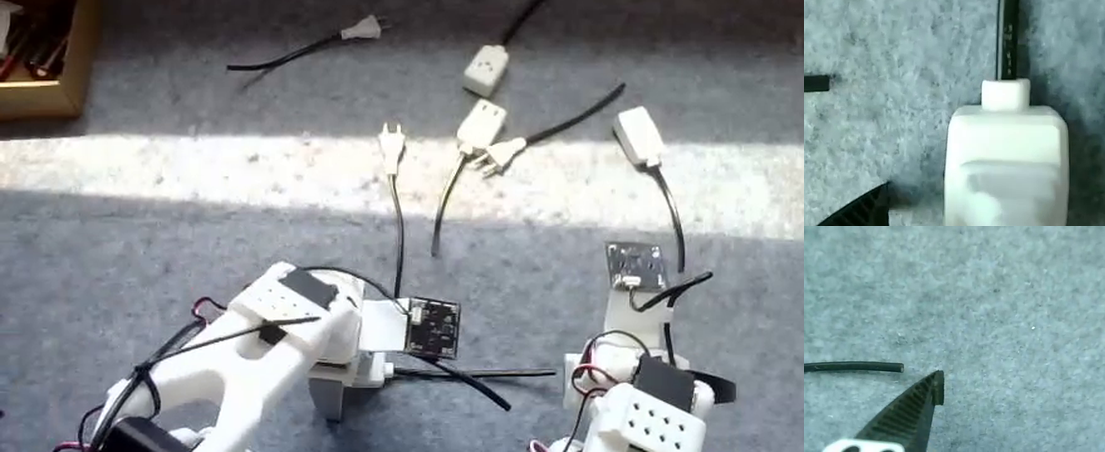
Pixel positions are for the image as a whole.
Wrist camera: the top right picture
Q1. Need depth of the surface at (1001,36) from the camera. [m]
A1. about 0.096 m

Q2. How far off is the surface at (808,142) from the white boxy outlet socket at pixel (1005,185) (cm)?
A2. about 6.1 cm

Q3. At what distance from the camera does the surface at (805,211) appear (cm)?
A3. about 11.9 cm

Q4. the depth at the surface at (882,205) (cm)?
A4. about 10.6 cm

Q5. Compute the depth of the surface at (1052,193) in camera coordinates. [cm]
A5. about 8.9 cm

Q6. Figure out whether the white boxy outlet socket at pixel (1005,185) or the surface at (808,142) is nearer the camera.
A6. the white boxy outlet socket at pixel (1005,185)

